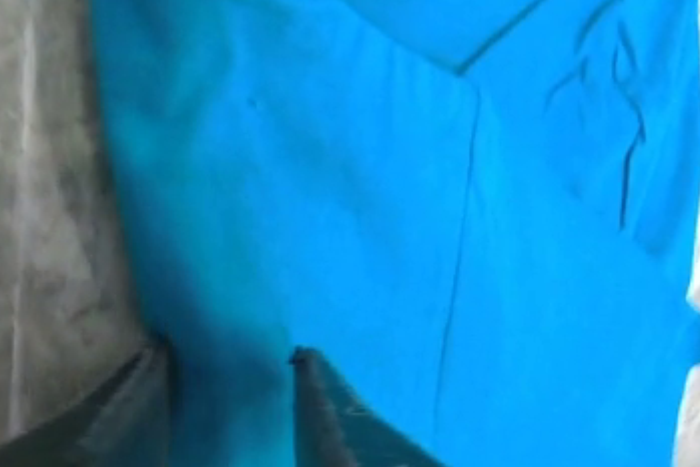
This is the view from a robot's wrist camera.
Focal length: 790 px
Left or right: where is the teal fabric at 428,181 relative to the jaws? Right.
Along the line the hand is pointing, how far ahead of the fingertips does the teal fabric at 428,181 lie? 2.2 in.
